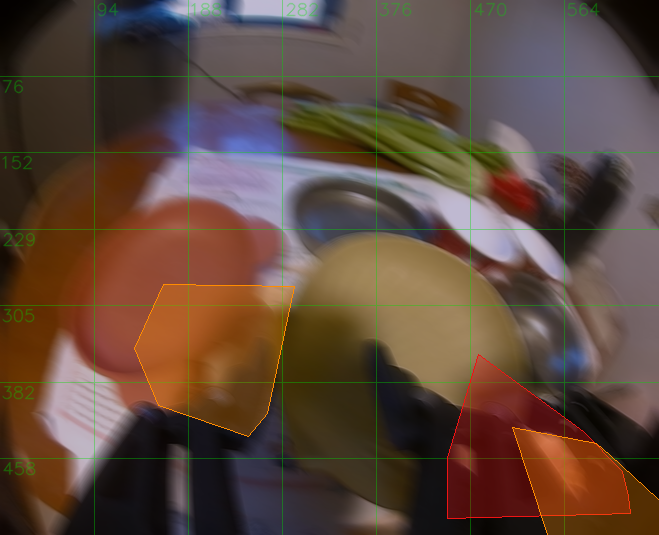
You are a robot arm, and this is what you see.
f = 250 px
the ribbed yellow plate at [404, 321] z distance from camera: 149 millimeters
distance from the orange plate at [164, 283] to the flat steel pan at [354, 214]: 196 millimeters
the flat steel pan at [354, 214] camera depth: 264 millimeters
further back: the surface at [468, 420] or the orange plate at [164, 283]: the orange plate at [164, 283]
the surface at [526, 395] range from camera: 101 millimeters
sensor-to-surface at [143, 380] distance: 107 millimeters
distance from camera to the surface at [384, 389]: 89 millimeters
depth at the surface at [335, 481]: 108 millimeters
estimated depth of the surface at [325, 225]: 242 millimeters
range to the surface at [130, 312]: 134 millimeters
